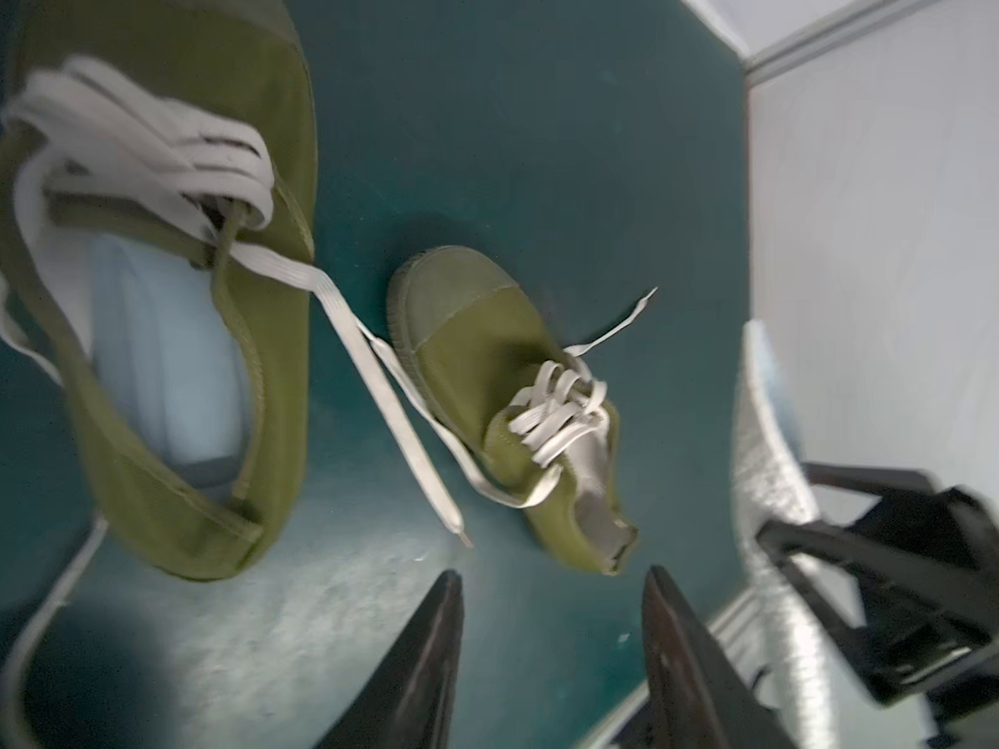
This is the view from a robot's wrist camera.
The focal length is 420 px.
I want to touch the pale blue insole at (171,372). How should I move, in my own frame?
(A) right by 16.5 centimetres / up by 0.3 centimetres / forward by 9.9 centimetres
(B) left by 16.5 centimetres / up by 0.3 centimetres / forward by 9.9 centimetres
=> (B) left by 16.5 centimetres / up by 0.3 centimetres / forward by 9.9 centimetres
depth from camera for the shoe at (516,407)
(A) 12.9 centimetres
(B) 6.4 centimetres
(C) 26.0 centimetres
=> (C) 26.0 centimetres
